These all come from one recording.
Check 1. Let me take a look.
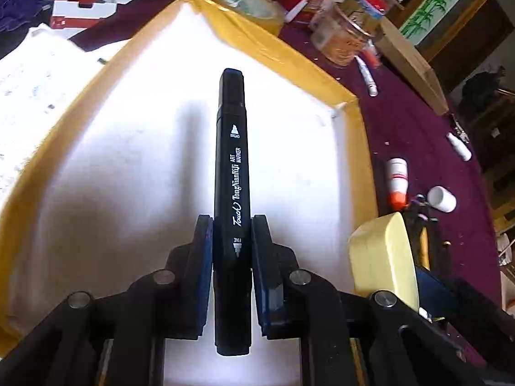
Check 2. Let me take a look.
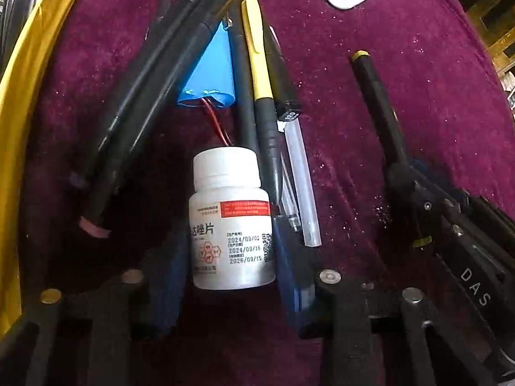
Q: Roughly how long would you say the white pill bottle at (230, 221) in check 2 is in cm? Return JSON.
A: {"estimate_cm": 5.6}
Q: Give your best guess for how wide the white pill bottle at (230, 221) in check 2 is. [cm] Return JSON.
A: {"estimate_cm": 3.2}
